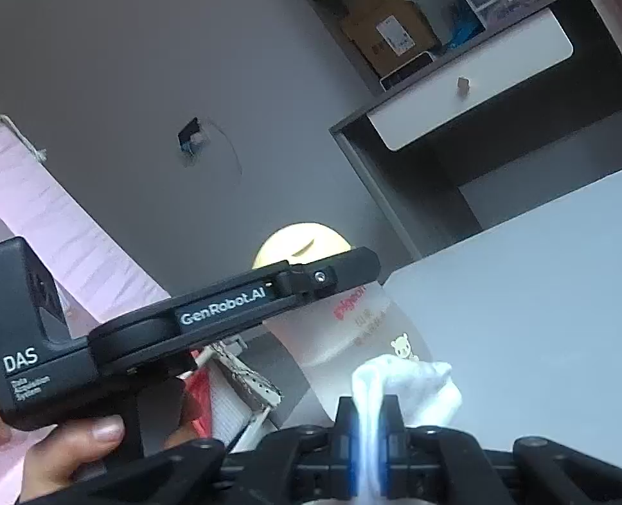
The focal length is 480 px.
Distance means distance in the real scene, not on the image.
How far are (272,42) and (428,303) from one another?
1.82 meters

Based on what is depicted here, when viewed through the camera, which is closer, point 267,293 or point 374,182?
point 267,293

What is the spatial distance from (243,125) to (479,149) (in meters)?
1.09

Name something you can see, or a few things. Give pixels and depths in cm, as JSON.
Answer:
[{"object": "white cloth", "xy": [414, 388], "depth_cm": 14.5}]

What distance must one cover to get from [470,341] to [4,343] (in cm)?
27.2

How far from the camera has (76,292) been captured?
28.44 inches

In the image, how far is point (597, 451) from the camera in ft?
0.49

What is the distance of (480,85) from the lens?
3.489 feet

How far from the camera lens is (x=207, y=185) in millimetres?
2451

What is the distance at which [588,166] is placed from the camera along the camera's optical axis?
58.48 inches

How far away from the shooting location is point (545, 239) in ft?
1.22

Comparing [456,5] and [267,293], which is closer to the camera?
[267,293]

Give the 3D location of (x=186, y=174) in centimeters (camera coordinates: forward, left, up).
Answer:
(247.4, 67.1, 42.1)

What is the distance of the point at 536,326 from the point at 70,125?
3.02 m

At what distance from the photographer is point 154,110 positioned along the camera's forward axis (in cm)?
235.9

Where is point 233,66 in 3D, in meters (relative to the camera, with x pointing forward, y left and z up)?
(2.060, 0.370, 0.853)

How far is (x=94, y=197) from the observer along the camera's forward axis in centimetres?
284.3
